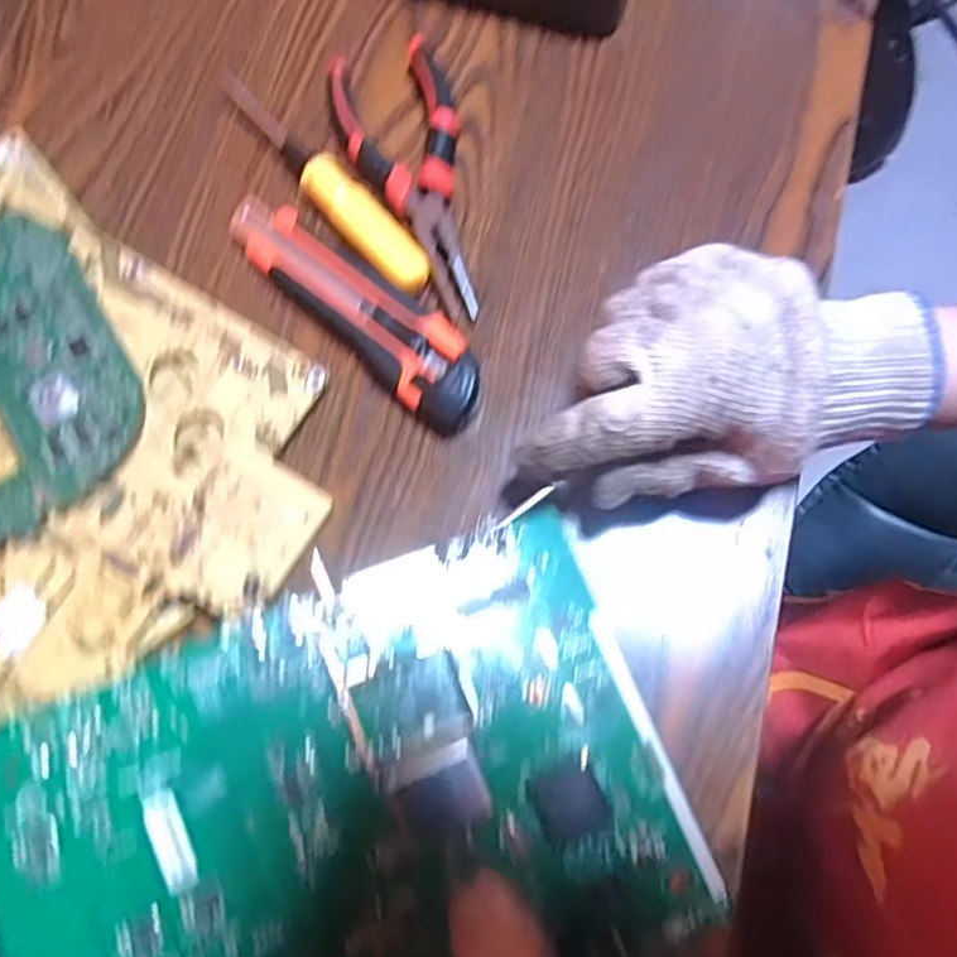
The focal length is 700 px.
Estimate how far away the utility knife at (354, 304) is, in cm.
34.3
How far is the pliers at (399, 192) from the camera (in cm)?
35.9
